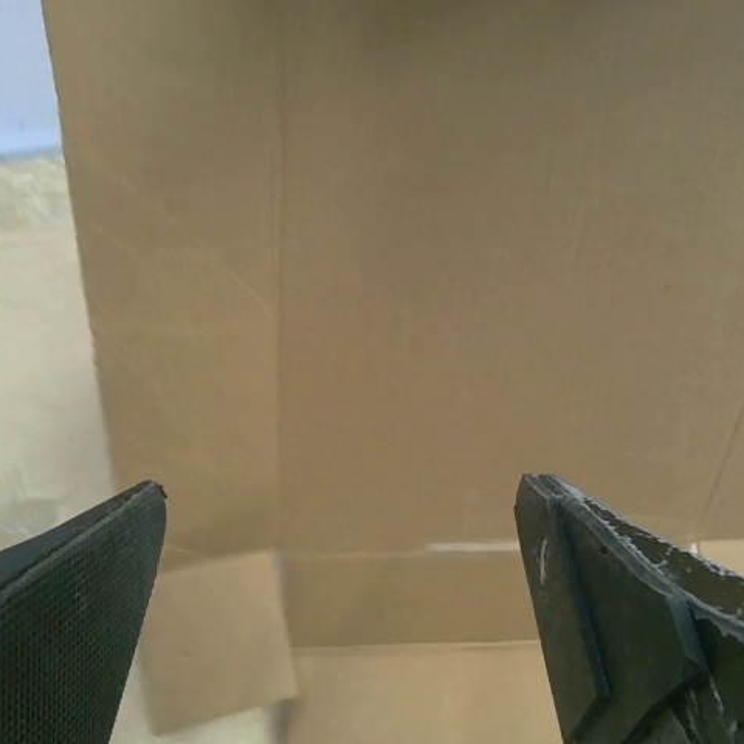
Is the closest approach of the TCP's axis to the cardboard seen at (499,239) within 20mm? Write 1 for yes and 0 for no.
0
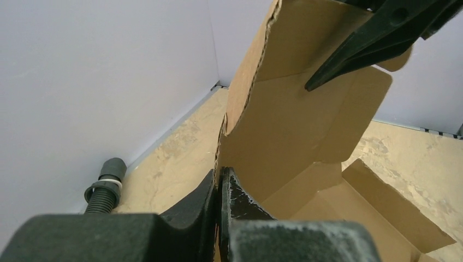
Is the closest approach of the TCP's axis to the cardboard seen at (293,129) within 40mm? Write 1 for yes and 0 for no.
0
